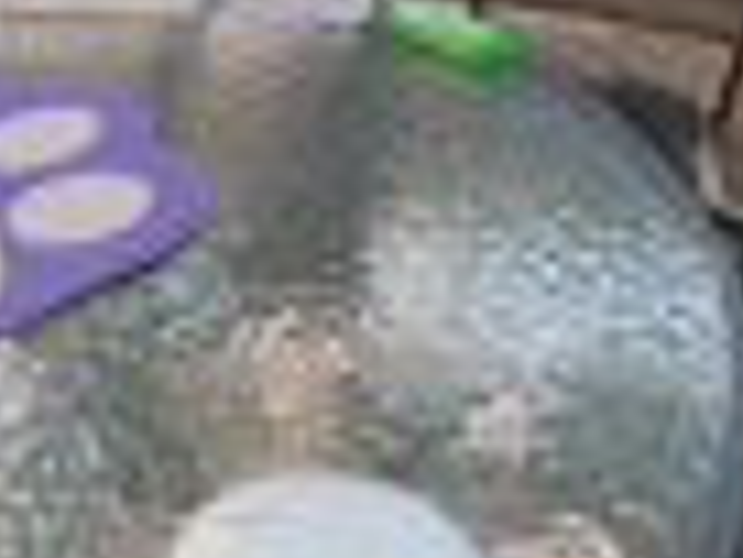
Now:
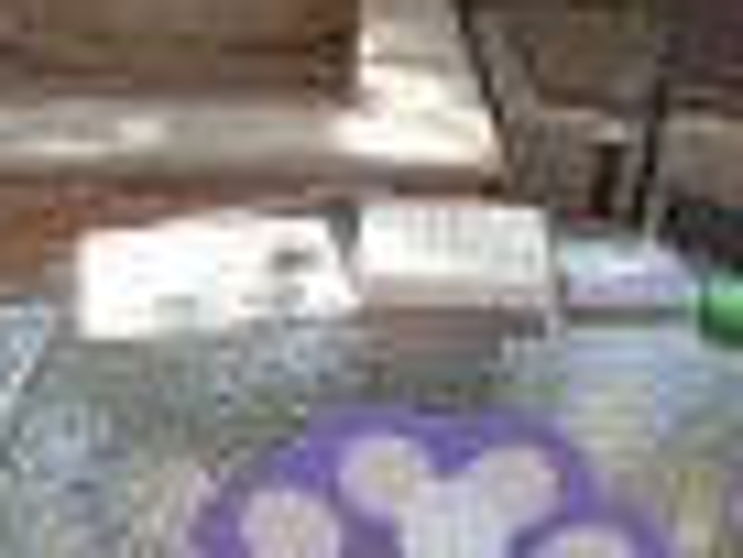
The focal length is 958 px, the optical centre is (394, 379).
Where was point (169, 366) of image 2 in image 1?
out of view
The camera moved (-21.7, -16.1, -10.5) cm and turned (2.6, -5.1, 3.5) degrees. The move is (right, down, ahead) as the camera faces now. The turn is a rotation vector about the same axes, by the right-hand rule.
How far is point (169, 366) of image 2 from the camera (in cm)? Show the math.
In image 1: out of view, so can't triangulate
Depth ≈ 66.9 cm
